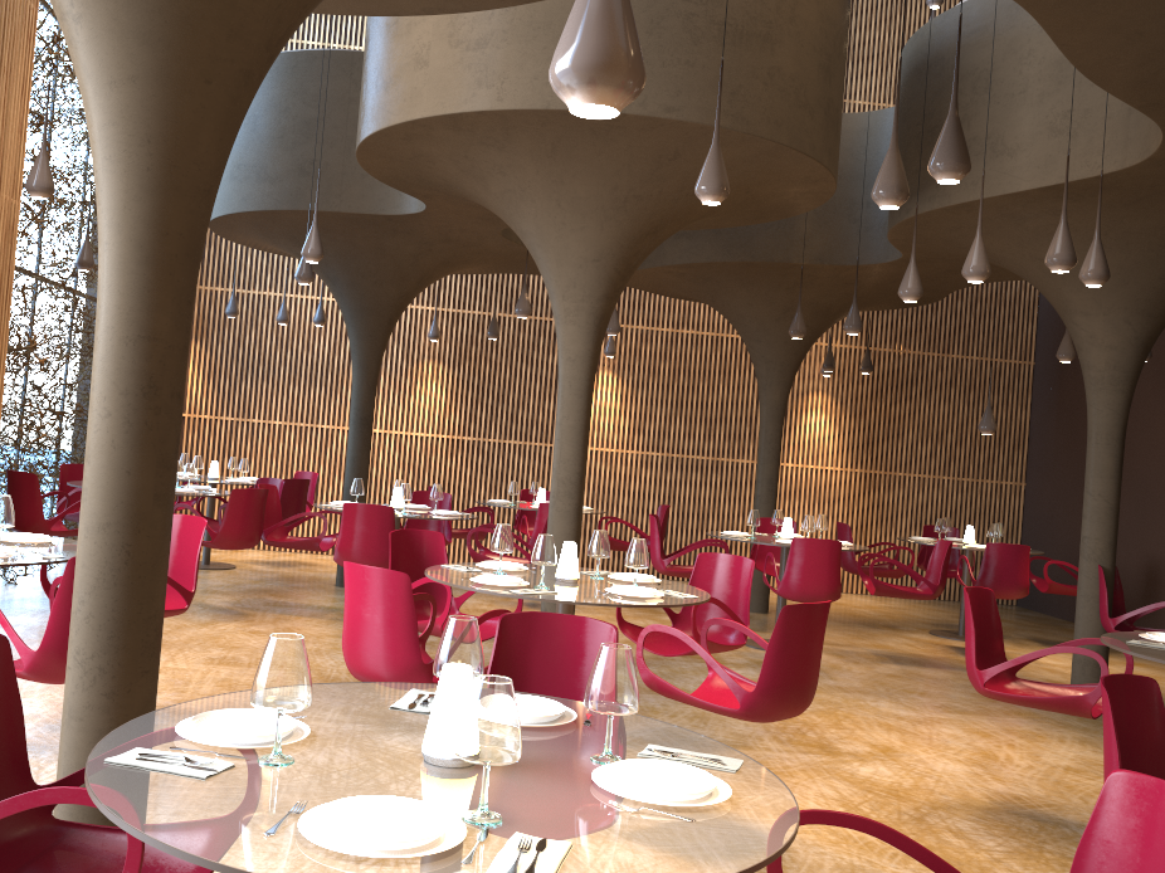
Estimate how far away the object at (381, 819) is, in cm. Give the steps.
Edges: (302, 822), (445, 822)
True span ≈ 28.2 cm
Apparent span = 445 - 302 = 143 px
Focal length ≈ 1120 px
Depth = focal length * true span / apparent span = 1120 * 28.2 / 143 = 220.9 cm
